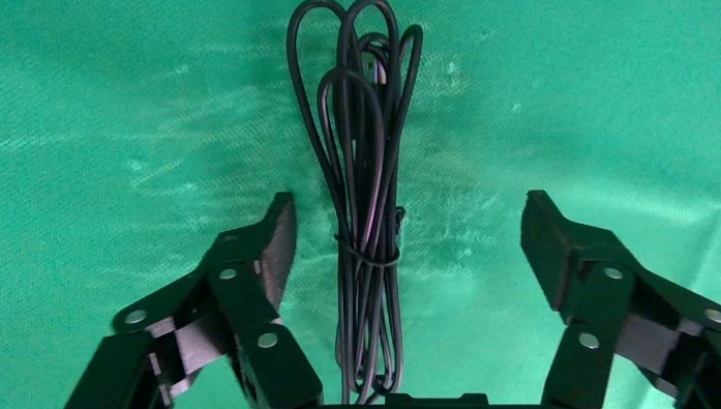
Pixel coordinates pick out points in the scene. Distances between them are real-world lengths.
Please give distance of the point at (259, 146) from the point at (595, 338).

approximately 10.6 cm

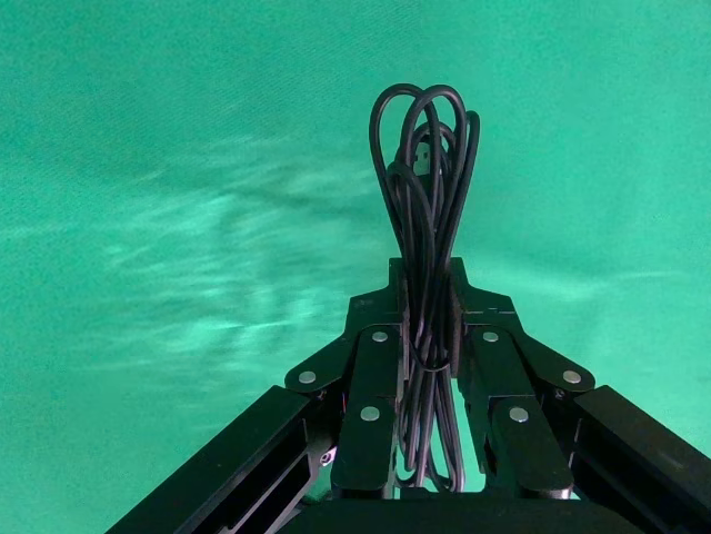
Please give distance of the point at (186, 298) from the point at (618, 20).

approximately 21.9 cm

